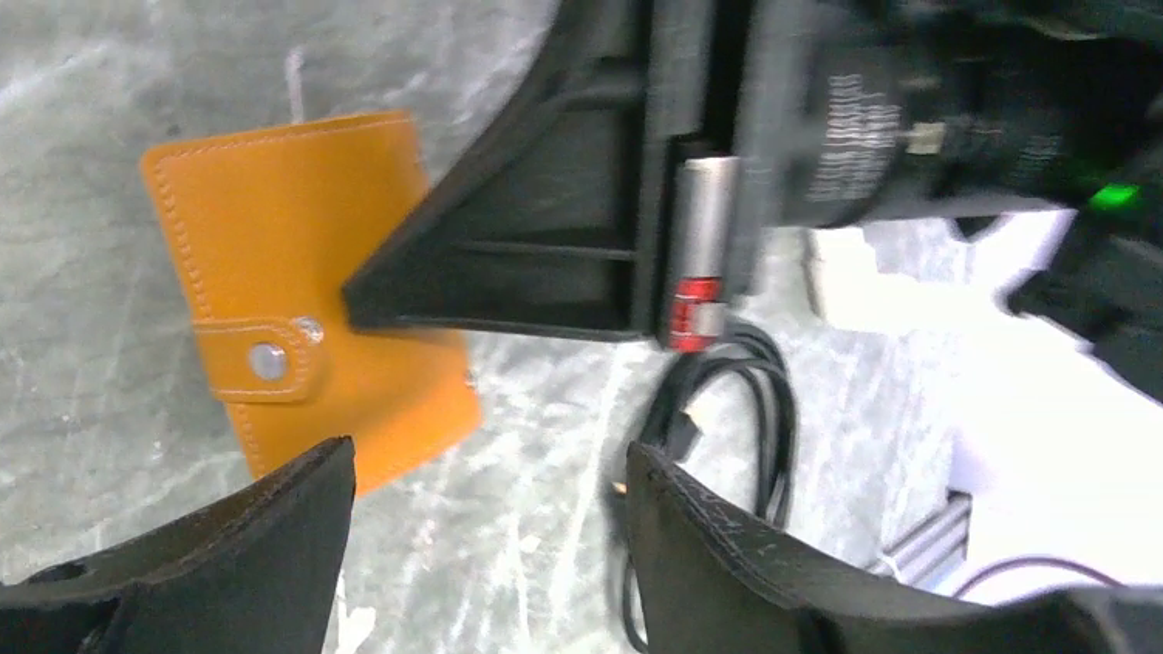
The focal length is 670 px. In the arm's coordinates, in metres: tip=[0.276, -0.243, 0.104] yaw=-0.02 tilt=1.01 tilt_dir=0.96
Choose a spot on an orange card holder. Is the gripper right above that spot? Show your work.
Orange card holder: pixel (283, 200)
Where the gripper would land: (360, 416)
Gap right in the image ≈ -0.022 m
Gap up in the image ≈ 0.059 m
Image right, in the arm's axes = (cos(yaw), sin(yaw)) = (cos(-0.02), sin(-0.02)) = (1.000, -0.020)
Image up, in the arm's axes = (-sin(yaw), cos(yaw)) = (0.020, 1.000)
Move = gap right × image right + gap up × image up = -0.022 × (1.000, -0.020) + 0.059 × (0.020, 1.000) = (-0.021, 0.059) m
Goal = tip + move = (0.276, -0.243) + (-0.021, 0.059) = (0.255, -0.184) m
Length of the move = √((-0.021)² + 0.059²) = 0.063 m
Lined up (within 0.02 m)? 0.063 ≥ 0.02, so no
